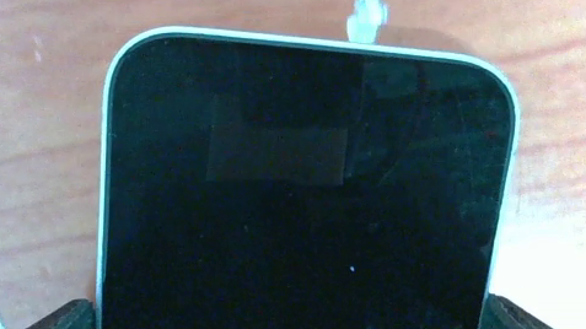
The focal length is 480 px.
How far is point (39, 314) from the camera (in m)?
0.097
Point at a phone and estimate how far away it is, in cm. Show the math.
Position in the image: (302, 188)
Endpoints: (100, 234), (490, 249)
Size in the image = sqrt((490 - 100)^2 + (249 - 234)^2) = 390 px
Real size ≈ 7.2 cm
Depth = focal length * real size / size in the image = 480 * 7.2 / 390 = 8.9 cm
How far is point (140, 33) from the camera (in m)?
0.085
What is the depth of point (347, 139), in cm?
8.5
